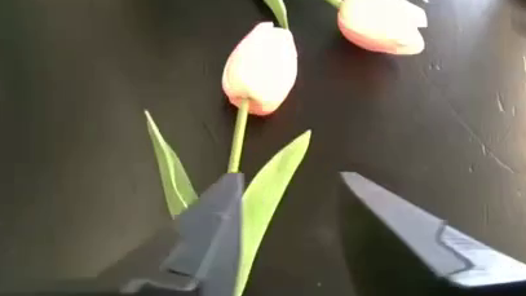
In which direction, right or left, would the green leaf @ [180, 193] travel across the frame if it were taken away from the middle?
left
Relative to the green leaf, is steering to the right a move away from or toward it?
away from
